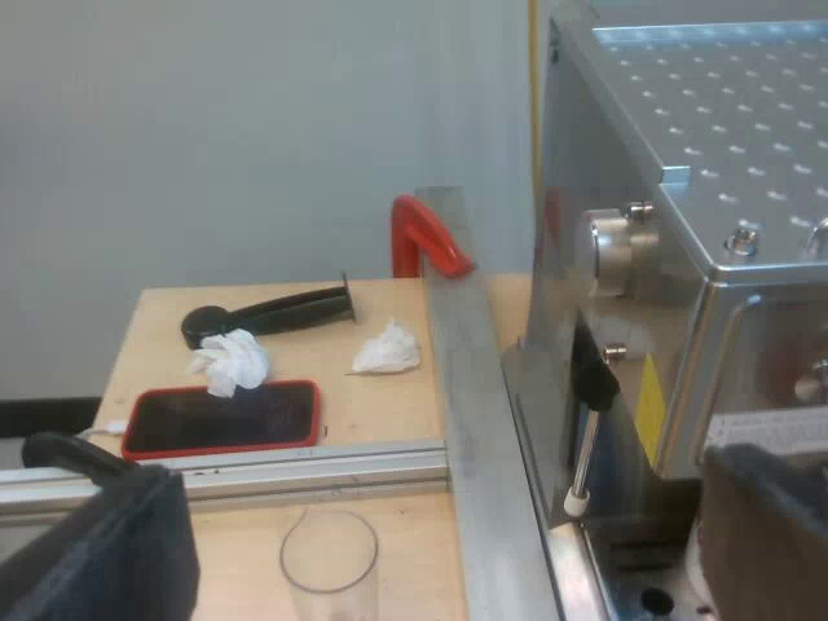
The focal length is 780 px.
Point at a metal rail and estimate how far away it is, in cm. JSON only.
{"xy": [259, 471], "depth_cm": 56.8}
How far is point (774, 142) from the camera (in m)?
0.303
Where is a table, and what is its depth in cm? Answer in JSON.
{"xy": [245, 544], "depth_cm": 55.2}
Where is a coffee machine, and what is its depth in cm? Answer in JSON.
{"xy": [699, 259], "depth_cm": 25.1}
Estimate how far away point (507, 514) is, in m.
0.508
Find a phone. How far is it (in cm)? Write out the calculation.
Pixel: (220, 419)
Edges: (128, 426), (320, 411)
Size in pixels = √((320 − 128)² + (426 − 411)²) = 193 px
Physical size ≈ 15.0 cm
Distance from the camera = focal length × physical size ÷ size in pixels = 780 × 15.0 ÷ 193 = 60.6 cm
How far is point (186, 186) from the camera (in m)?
1.131
